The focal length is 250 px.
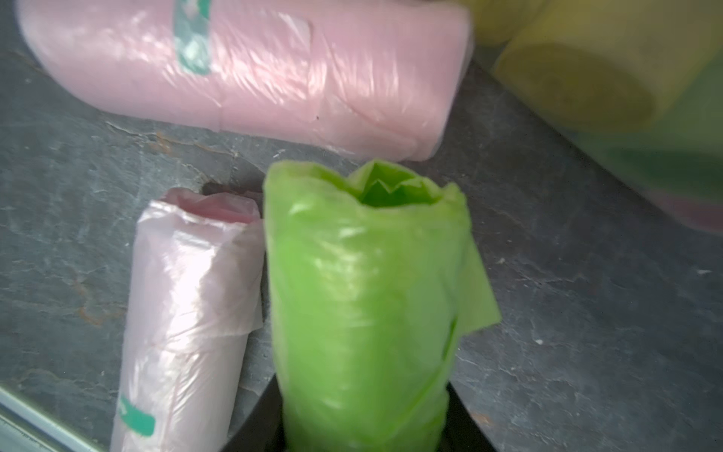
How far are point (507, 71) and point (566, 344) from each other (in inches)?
5.75

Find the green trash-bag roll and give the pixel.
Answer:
[364, 293]

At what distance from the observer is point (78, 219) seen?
134mm

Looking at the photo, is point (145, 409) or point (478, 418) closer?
point (145, 409)

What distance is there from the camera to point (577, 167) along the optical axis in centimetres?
13.2

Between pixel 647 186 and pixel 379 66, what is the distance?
141mm

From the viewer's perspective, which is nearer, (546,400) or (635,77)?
(635,77)

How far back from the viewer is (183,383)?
0.10m

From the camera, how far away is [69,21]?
0.08 meters

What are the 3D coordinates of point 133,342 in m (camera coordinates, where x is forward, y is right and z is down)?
(0.102, -0.090, 0.047)

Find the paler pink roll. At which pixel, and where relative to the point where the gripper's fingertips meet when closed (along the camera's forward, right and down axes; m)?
(188, 304), offset (-0.001, -0.063, -0.021)

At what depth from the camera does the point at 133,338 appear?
102 mm

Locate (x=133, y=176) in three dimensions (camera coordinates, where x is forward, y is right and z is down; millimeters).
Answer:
(130, -115, -21)

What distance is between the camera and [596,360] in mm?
150

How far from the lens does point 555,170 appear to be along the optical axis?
0.13m

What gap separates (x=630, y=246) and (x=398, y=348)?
166mm

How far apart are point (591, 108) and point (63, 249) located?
0.26 meters

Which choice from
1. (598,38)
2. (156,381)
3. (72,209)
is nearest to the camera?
(598,38)

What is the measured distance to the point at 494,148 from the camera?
0.426 ft
